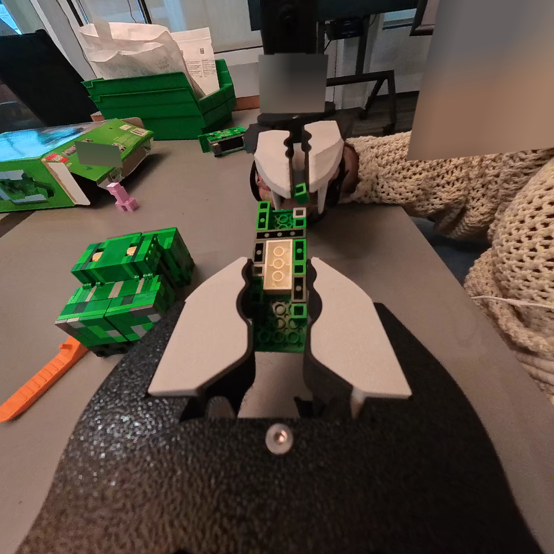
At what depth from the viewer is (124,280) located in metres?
0.178

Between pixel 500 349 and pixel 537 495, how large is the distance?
79 mm

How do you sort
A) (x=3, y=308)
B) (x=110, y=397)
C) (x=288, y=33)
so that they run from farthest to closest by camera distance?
(x=3, y=308), (x=288, y=33), (x=110, y=397)

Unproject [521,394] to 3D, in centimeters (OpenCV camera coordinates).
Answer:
(14.9, 7.2, 14.2)

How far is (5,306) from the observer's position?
0.240m

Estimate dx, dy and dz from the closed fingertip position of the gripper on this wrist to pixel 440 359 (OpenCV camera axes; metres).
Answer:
(0.113, 0.066, 0.017)

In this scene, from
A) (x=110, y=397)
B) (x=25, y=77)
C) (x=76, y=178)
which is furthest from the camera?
(x=25, y=77)

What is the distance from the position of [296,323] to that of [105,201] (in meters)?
0.424

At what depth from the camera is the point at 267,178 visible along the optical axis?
6.20 inches

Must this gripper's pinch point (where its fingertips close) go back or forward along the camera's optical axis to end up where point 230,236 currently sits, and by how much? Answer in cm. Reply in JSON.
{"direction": "forward", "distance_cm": 14.1}

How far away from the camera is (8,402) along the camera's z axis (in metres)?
0.164

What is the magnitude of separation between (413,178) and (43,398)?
0.399m

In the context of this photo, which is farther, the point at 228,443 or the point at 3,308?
the point at 3,308

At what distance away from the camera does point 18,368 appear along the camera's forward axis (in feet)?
0.618

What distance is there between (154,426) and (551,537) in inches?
6.98

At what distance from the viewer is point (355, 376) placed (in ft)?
0.217

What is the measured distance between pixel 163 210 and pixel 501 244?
0.392 m

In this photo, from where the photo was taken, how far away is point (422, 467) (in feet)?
0.149

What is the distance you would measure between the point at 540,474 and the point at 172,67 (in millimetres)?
725

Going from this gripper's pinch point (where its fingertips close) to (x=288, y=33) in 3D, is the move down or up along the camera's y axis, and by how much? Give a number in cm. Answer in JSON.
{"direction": "up", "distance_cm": 18.3}

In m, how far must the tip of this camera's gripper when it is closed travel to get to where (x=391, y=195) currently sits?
0.217

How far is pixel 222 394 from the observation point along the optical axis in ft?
0.224

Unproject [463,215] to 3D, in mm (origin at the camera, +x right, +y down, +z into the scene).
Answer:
(233, -77, 290)

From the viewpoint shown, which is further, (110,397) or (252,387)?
(252,387)

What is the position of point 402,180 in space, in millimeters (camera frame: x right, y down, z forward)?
(148, -114, 274)

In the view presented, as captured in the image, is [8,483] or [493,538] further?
[8,483]

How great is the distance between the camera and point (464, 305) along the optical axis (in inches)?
7.38
